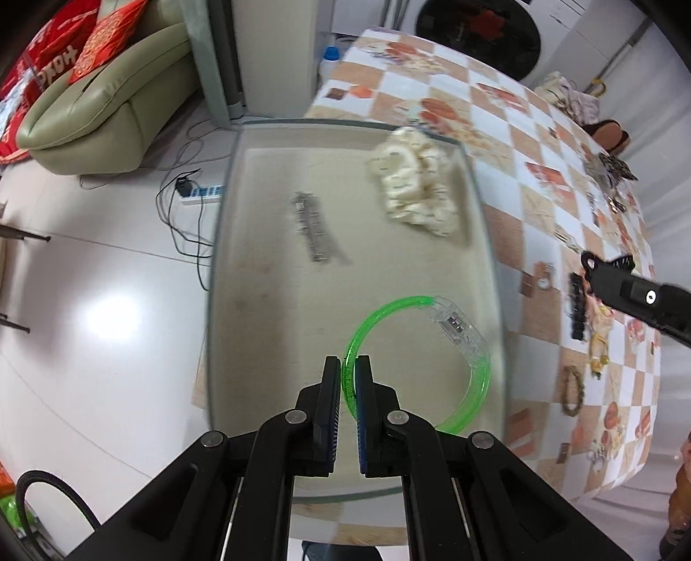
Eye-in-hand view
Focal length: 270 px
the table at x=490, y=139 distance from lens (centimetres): 29.1
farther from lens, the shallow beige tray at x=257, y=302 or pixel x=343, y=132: pixel x=343, y=132
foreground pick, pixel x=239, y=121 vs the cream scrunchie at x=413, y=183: cream scrunchie at x=413, y=183
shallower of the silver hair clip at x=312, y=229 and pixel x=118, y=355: silver hair clip at x=312, y=229
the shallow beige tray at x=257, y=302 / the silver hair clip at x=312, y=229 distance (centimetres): 7.0
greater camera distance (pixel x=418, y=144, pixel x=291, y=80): pixel x=291, y=80
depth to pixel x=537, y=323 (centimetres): 22.6
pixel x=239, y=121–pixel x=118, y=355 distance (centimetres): 99.3
